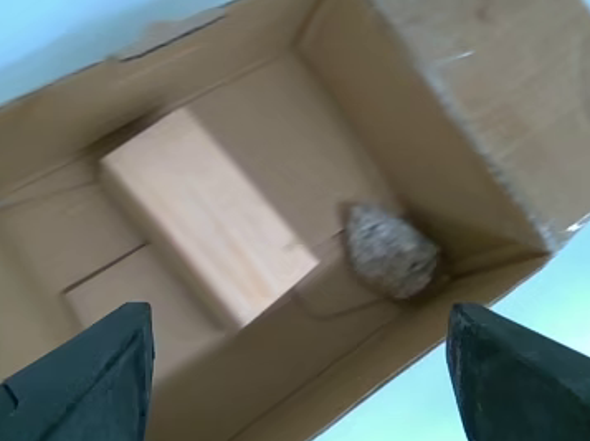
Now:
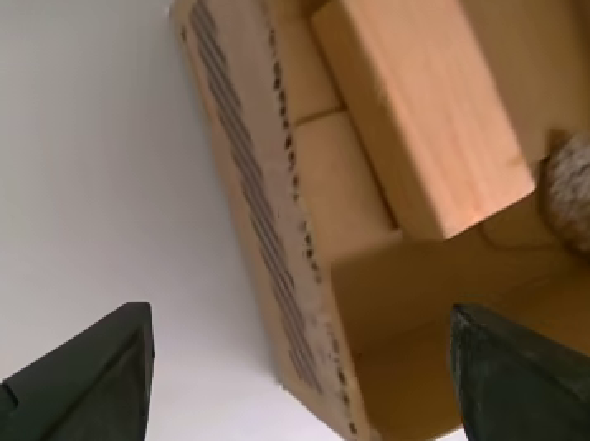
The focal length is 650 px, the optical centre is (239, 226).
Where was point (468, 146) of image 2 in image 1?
[245, 245]
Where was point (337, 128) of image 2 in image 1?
[144, 261]
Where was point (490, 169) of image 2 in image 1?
[269, 258]
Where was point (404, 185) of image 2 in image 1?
[205, 292]
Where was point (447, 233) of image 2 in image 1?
[243, 322]
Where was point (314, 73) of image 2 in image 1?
[117, 220]
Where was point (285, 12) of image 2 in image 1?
[80, 180]
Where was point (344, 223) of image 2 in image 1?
[175, 335]
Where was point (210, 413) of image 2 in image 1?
out of view
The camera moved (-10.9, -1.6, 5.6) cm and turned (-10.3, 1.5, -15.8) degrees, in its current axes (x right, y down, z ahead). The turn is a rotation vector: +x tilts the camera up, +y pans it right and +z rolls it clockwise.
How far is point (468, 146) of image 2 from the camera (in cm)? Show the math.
Match in image 1: (245, 245)
Lens distortion: small
With the camera's turn undone = (245, 245) rotated by (10.3, -1.5, 15.8) degrees = (239, 127)
Disparity in x = 239 - 468 = -229 px
Pixels from centre = 239 - 239 = 0 px
Depth = (focal length · move right - pixels from centre · move ahead) / disparity = (650 · (-10.9) - 0 · 5.6) / (-229) = (-7085 - 0) / (-229) = -7085 / (-229) = 30.9 cm
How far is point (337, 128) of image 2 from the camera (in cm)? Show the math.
Match in image 1: (144, 261)
Lens distortion: small
With the camera's turn undone = (144, 261) rotated by (10.3, -1.5, 15.8) degrees = (136, 115)
Disparity in x = 136 - 337 = -201 px
Pixels from centre = 136 - 239 = -103 px
Depth = (focal length · move right - pixels from centre · move ahead) / disparity = (650 · (-10.9) - (-103) · 5.6) / (-201) = (-7085 - (-576.8)) / (-201) = -6508.2 / (-201) = 32.4 cm
